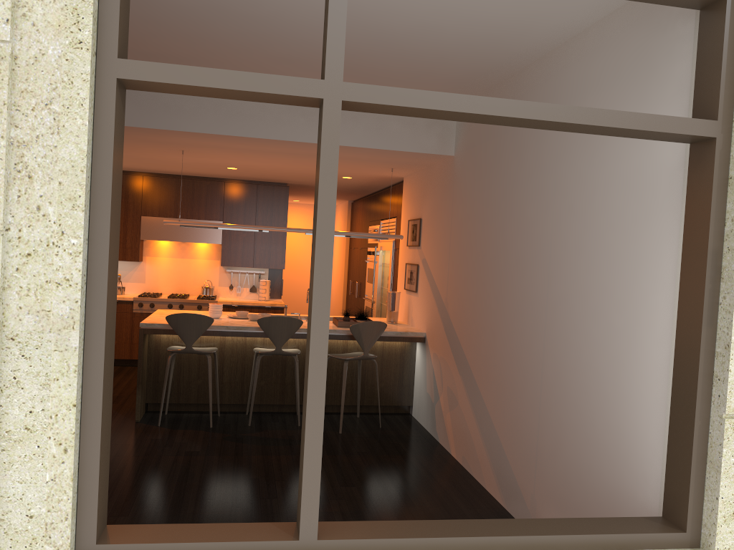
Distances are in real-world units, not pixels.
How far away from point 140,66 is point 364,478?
3.50 meters

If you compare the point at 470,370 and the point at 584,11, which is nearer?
the point at 584,11

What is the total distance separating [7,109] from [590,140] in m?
2.78

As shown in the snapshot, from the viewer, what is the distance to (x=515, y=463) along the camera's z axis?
165 inches

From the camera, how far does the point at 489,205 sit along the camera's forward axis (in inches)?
190

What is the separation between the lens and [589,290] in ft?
11.1

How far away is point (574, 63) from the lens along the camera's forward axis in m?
3.67

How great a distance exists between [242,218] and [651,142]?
21.8 ft

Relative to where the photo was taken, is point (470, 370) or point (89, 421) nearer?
point (89, 421)

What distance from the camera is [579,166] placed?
356cm

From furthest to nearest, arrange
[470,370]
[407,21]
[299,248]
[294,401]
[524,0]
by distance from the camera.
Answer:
[299,248] → [294,401] → [470,370] → [407,21] → [524,0]

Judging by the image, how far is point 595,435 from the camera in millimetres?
3269

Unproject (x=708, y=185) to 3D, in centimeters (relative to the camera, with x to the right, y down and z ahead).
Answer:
(132, -35, 246)

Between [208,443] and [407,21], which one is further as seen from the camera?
[208,443]

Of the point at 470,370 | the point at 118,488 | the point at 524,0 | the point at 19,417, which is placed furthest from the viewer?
the point at 470,370

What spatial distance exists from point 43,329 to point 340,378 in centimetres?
462

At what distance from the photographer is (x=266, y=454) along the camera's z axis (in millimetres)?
5129

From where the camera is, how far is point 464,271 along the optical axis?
5.32 meters

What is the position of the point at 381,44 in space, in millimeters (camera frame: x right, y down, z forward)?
(93, -1466, 4043)

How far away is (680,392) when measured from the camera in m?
2.56

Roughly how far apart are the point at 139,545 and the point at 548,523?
4.99ft

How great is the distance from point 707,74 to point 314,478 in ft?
7.08

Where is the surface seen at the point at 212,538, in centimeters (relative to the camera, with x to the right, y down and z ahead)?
(-54, 91, 221)
